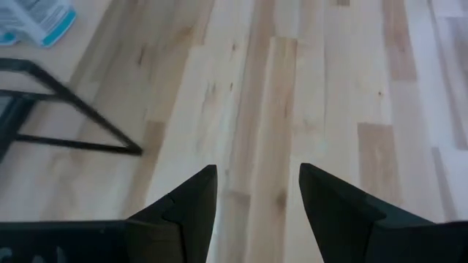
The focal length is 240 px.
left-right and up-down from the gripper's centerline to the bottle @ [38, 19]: 18 cm to the left / 8 cm up.
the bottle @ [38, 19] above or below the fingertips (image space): Above.
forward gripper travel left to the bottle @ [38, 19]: 12 cm.
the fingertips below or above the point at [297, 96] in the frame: Below.
